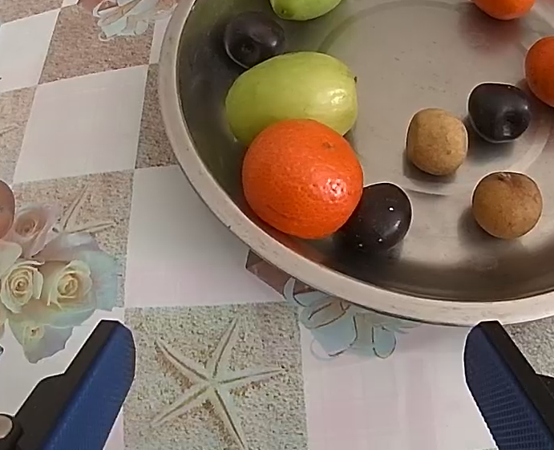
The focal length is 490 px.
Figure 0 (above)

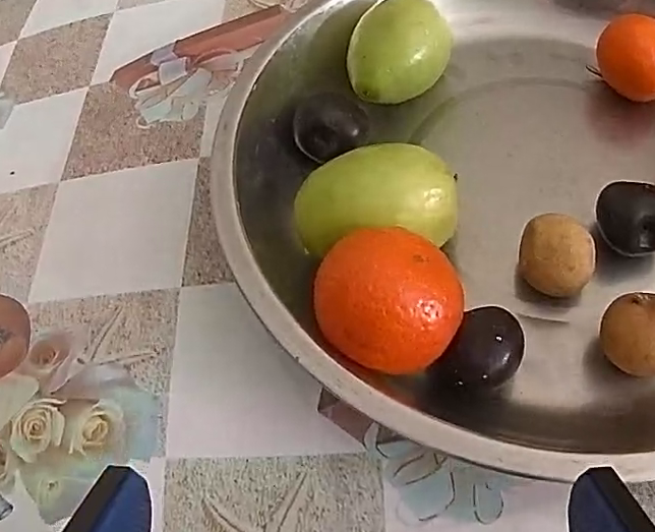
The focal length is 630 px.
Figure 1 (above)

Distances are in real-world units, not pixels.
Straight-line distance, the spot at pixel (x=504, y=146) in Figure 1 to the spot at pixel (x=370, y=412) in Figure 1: 5 in.
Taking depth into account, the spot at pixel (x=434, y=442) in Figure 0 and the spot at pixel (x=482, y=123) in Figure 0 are 5 in apart.
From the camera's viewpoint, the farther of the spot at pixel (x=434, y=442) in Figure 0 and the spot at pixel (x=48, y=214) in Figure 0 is the spot at pixel (x=48, y=214) in Figure 0.
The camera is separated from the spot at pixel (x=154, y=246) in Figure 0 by 7 in.
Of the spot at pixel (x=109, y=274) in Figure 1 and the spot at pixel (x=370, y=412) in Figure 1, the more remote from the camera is the spot at pixel (x=109, y=274) in Figure 1.
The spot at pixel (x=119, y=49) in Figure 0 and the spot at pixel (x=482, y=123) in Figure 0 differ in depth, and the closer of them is the spot at pixel (x=482, y=123) in Figure 0.
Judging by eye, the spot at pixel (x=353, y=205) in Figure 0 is 6 in from the camera.
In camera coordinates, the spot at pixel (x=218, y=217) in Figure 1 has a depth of 7 in.
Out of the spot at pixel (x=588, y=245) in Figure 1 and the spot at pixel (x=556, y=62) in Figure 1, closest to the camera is the spot at pixel (x=588, y=245) in Figure 1.
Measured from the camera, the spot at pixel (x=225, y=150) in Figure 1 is 8 in away.
